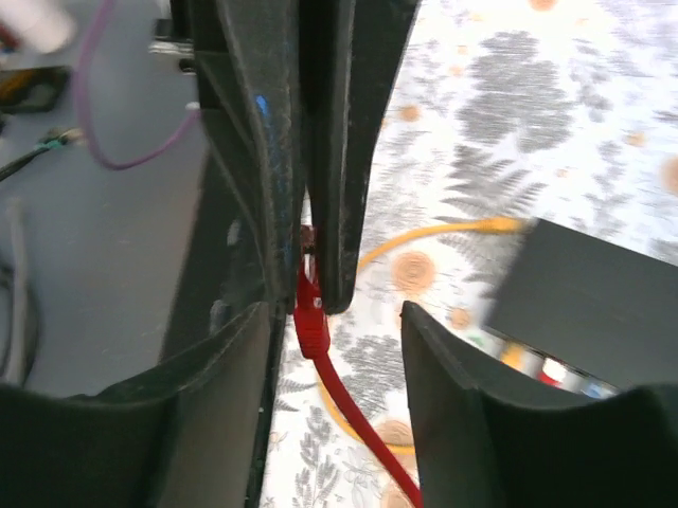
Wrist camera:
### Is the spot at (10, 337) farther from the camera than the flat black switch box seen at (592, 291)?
yes

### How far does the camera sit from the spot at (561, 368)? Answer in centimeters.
Roughly 31.4 cm.

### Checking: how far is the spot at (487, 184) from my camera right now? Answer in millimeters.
The spot at (487, 184) sits about 382 mm away.

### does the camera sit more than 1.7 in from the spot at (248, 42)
yes

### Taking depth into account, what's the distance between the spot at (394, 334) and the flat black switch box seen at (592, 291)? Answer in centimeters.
About 15.5 cm apart.

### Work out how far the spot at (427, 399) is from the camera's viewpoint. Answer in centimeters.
About 9.8 cm.

